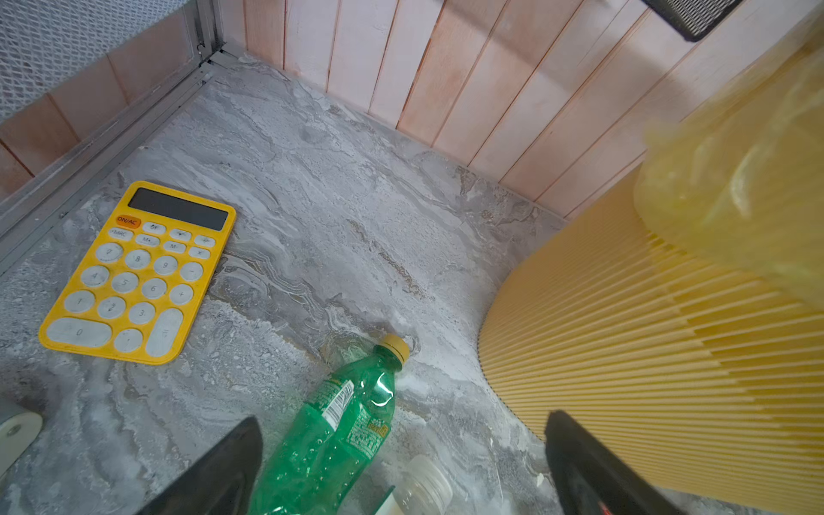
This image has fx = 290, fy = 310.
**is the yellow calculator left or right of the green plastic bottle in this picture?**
left

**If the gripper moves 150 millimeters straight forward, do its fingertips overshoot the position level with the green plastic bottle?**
Yes.

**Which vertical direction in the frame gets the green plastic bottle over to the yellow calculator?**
up

